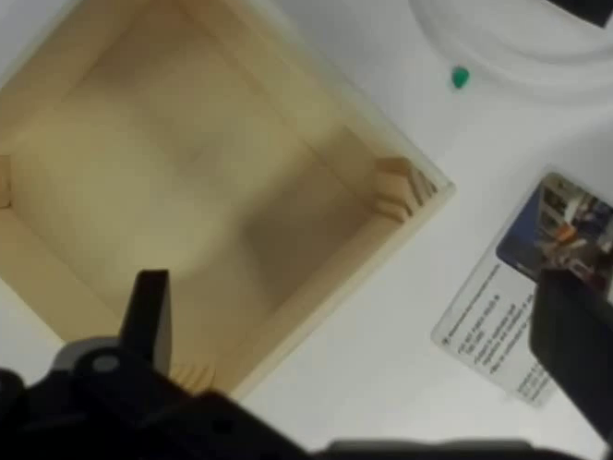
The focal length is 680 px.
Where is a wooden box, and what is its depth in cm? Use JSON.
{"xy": [163, 133], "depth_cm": 27.3}
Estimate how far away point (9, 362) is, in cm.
28.5
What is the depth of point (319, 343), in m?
0.28
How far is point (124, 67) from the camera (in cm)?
27.2
